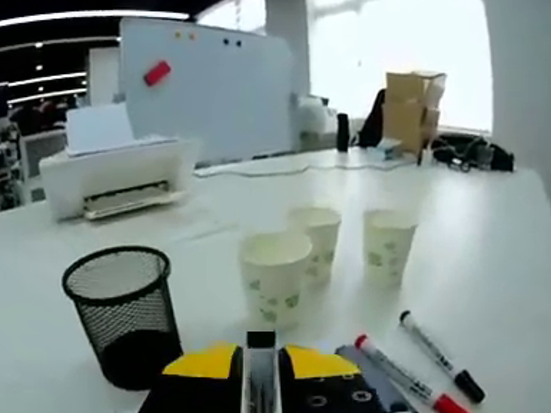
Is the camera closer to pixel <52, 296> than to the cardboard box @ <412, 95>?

yep

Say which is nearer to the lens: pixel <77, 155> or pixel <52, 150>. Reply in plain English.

Pixel <77, 155>, I think.

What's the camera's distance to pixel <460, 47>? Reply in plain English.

Somewhere near 1.73m.

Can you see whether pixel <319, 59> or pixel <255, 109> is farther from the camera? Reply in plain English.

That's pixel <319, 59>.

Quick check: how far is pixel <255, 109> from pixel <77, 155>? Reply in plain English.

Around 0.93m, point to point.

